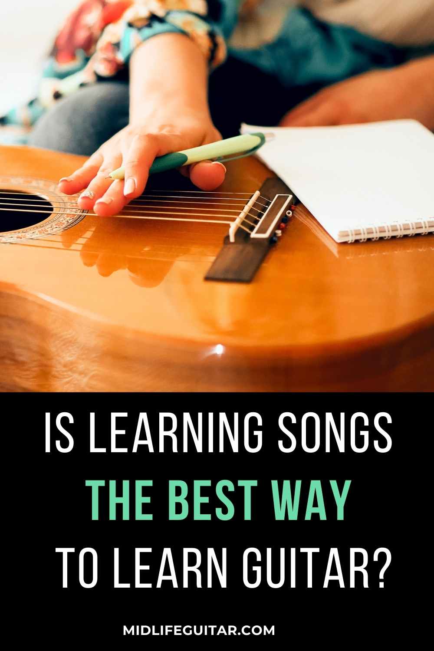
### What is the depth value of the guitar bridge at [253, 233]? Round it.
approximately 101 centimetres

